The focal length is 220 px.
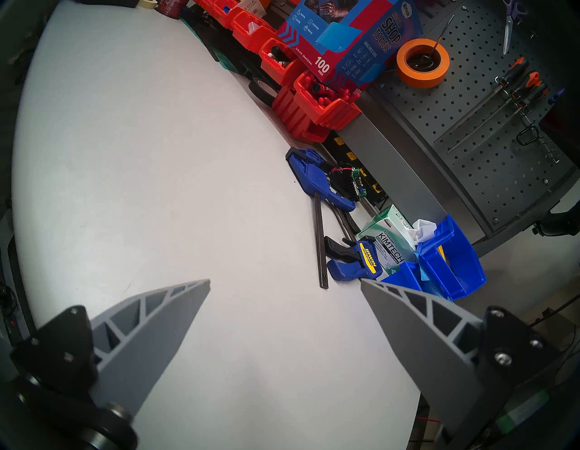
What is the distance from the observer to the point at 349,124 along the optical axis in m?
0.55

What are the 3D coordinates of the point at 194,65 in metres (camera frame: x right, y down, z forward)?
(-0.213, -0.366, 0.459)

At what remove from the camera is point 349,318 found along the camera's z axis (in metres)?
0.29

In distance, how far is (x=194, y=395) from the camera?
0.14m

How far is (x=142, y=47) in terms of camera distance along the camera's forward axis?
0.36 m

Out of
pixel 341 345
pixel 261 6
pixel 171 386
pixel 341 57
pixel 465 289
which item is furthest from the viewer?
pixel 261 6

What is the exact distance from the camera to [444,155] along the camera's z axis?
0.47m

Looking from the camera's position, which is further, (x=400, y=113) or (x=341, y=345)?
(x=400, y=113)

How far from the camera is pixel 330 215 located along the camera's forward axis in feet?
1.41

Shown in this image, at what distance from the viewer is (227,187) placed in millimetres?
288

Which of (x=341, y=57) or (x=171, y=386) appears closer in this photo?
(x=171, y=386)

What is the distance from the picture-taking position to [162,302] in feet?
0.24

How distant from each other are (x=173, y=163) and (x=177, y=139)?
50 millimetres

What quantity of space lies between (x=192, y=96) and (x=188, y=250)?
314mm

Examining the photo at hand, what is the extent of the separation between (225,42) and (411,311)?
1.01 meters

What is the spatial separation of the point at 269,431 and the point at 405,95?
0.66 metres

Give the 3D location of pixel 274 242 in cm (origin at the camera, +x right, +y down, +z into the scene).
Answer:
(-1.5, 2.5, 28.4)

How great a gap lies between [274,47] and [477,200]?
0.59 m

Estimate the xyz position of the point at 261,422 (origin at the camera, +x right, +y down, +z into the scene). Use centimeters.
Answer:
(-2.0, 15.5, 14.9)

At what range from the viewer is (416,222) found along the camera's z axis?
464 mm

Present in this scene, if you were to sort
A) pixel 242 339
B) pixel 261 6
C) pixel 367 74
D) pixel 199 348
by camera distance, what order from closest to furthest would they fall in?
1. pixel 199 348
2. pixel 242 339
3. pixel 367 74
4. pixel 261 6

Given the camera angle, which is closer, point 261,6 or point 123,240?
point 123,240

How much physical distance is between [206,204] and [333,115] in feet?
1.15
